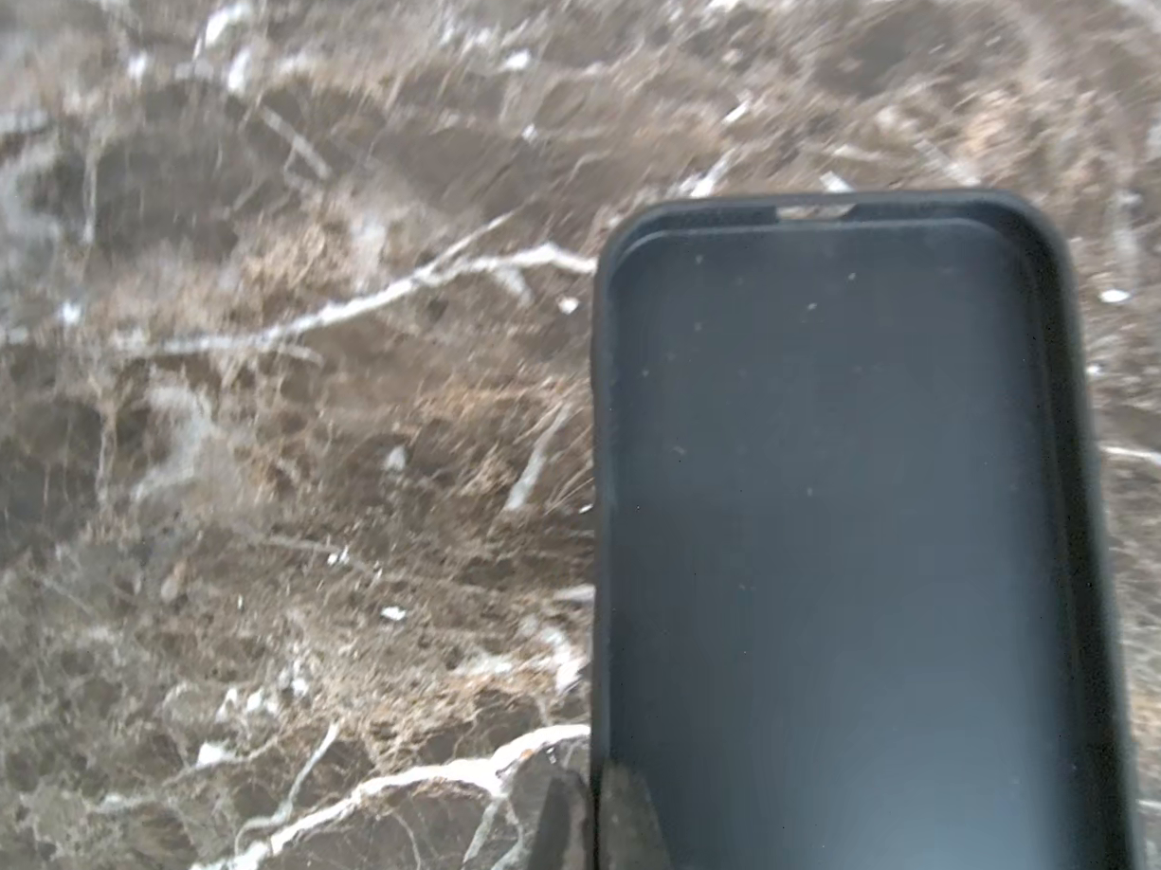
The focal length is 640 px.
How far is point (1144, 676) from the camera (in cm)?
21.1
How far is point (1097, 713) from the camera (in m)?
0.102
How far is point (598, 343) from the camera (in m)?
0.113
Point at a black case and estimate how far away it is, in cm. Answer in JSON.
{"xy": [862, 704], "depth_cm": 10.5}
